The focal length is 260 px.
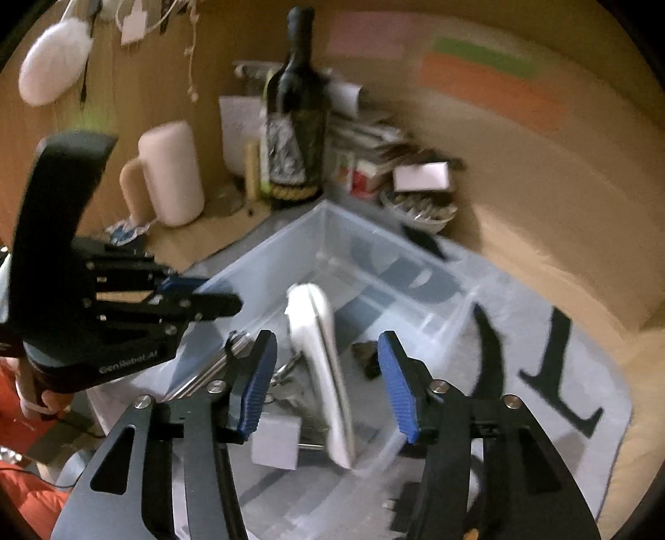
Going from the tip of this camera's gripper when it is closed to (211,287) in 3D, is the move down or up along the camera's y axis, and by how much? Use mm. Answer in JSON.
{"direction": "up", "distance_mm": 28}

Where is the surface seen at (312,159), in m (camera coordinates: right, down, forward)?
(-0.016, -0.137, 0.281)

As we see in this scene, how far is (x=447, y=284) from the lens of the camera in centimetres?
19.7

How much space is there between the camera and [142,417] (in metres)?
0.06

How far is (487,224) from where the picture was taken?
1.078 ft

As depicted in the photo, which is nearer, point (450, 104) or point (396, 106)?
point (450, 104)

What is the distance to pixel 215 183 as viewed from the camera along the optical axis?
416mm

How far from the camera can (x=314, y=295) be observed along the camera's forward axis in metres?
0.20

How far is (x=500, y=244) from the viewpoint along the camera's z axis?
328 mm

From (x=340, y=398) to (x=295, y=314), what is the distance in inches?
2.84

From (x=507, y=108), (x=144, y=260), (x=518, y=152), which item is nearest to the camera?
(x=144, y=260)

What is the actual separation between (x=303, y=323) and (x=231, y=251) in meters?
0.16

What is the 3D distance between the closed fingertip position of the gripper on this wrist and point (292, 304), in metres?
0.08

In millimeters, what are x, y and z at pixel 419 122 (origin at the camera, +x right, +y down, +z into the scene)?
(140, -229, 318)

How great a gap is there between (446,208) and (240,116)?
1.107 ft

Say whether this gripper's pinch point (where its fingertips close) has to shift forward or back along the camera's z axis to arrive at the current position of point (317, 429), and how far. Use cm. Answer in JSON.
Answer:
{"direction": "forward", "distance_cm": 3.1}

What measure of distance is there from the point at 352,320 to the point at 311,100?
0.24m

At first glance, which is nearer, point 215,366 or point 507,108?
point 215,366

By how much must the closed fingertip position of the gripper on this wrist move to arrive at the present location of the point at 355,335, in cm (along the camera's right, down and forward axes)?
(2.5, 1.8, 10.0)

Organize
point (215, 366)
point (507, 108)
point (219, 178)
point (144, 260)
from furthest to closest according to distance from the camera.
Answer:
1. point (219, 178)
2. point (507, 108)
3. point (215, 366)
4. point (144, 260)

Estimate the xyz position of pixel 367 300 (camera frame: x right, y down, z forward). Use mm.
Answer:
(42, 25, 258)

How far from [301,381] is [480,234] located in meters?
0.34

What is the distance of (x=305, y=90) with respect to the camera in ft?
0.74

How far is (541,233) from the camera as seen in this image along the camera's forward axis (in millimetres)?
270

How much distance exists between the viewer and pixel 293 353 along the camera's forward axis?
212 millimetres

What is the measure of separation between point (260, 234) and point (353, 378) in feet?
0.67

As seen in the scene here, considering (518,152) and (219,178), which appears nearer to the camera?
(518,152)
